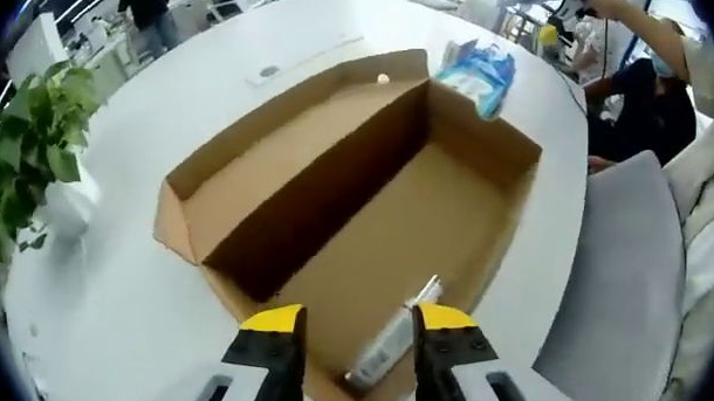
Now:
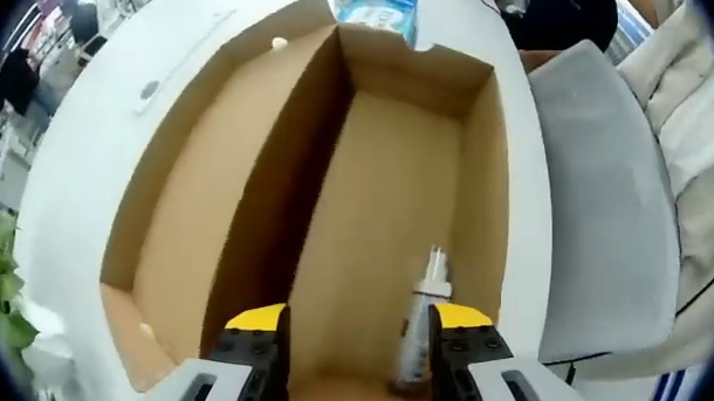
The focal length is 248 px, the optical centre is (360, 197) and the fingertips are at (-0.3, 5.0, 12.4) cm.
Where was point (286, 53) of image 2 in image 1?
[384, 88]
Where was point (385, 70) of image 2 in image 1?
[455, 129]
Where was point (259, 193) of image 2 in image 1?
[313, 182]
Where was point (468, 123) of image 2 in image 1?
[507, 193]
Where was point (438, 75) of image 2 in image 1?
[494, 145]
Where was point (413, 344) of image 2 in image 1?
[377, 347]
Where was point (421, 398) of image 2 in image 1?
[364, 396]
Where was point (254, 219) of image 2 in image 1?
[299, 203]
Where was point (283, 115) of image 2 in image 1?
[356, 133]
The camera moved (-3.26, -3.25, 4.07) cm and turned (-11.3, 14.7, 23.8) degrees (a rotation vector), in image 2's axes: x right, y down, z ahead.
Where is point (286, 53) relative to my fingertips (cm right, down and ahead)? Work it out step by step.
In image 1: (384, 88)
Lens distortion: too large to triangulate
Estimated depth ≈ 19.7 cm
Right of the camera ≈ -7.0 cm
Down from the camera ≈ -13.6 cm
Offset = (right, down, depth) - fingertips = (-7.0, -13.6, 19.7) - (-0.3, 5.0, 12.4) = (-6.7, -18.6, 7.3) cm
Would the fingertips close on that exact spot? no
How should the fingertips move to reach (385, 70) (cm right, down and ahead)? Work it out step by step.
In image 1: (455, 129)
Lens distortion: too large to triangulate
Estimated depth ≈ 22.4 cm
Right of the camera ≈ 2.6 cm
Down from the camera ≈ -12.7 cm
Offset = (right, down, depth) - fingertips = (2.6, -12.7, 22.4) - (-0.3, 5.0, 12.4) = (2.9, -17.7, 10.0) cm
Would the fingertips close on that exact spot? no
